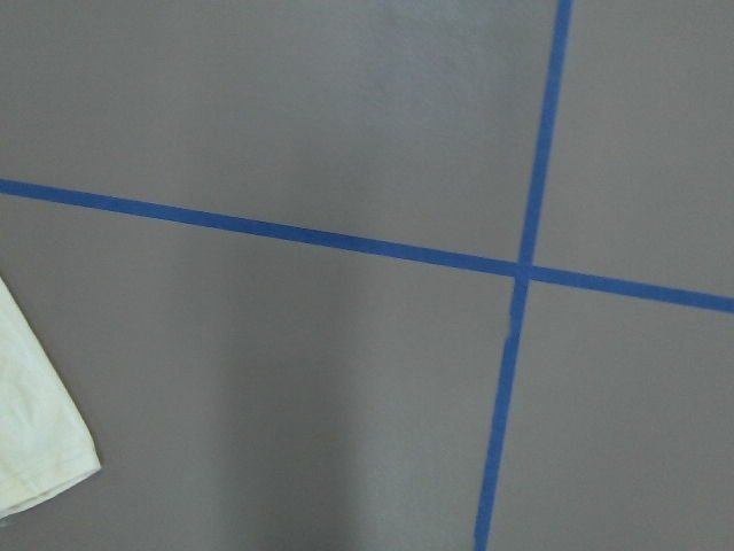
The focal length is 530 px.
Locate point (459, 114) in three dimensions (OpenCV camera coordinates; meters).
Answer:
(0.061, -0.108, 0.358)

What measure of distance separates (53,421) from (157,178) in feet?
0.60

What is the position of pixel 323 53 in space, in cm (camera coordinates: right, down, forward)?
(-3.0, -15.0, 36.1)

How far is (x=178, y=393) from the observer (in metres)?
0.36

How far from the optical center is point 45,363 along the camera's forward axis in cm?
36.6

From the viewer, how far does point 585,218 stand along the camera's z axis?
0.35m

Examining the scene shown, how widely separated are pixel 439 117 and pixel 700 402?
10.10 inches

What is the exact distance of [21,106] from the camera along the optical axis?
36.8 centimetres

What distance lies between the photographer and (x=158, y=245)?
36.4 cm

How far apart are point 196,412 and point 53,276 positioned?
0.14 m

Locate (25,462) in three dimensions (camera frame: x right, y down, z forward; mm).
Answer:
(-236, 130, 363)

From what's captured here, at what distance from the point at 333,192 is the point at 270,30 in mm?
119

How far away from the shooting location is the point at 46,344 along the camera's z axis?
1.202 feet

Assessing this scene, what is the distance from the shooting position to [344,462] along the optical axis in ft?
1.18

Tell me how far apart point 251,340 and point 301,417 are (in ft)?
0.20

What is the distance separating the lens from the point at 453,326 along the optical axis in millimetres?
357

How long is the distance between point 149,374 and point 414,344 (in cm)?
18.2

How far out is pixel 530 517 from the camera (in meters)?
0.35
